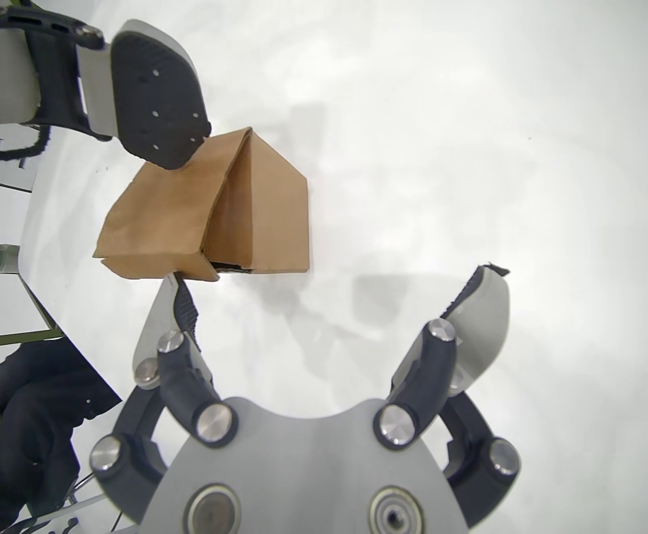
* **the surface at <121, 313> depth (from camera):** 29.8 cm
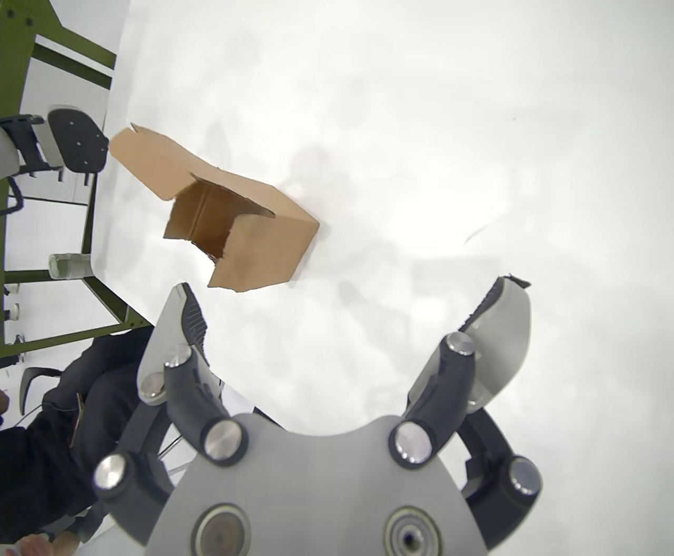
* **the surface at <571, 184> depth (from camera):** 18.4 cm
